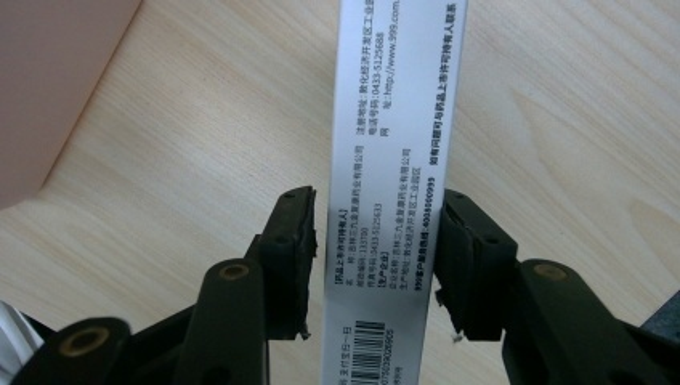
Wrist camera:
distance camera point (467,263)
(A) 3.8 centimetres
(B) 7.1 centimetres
B

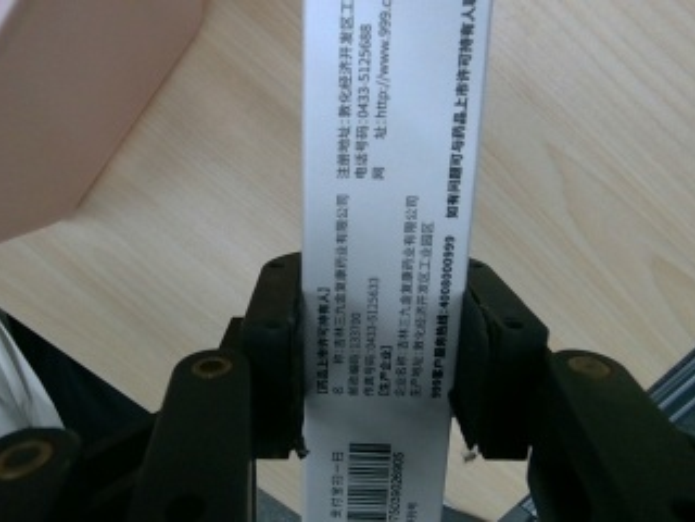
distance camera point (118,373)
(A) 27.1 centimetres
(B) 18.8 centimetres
A

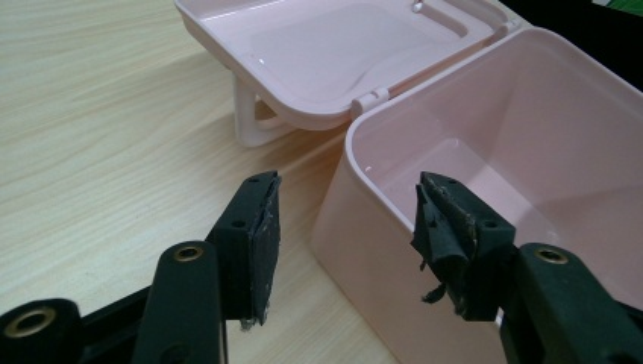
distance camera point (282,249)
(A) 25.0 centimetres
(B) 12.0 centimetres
A

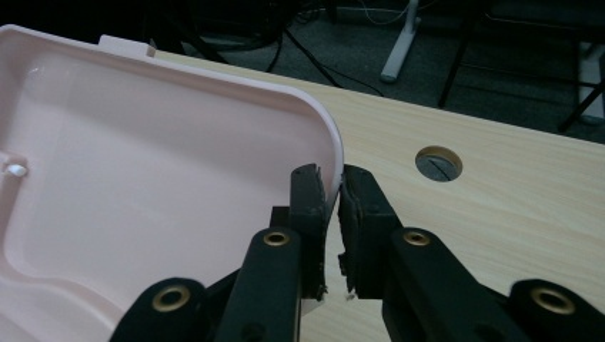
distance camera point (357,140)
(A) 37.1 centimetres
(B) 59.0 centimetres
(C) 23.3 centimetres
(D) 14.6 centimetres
A

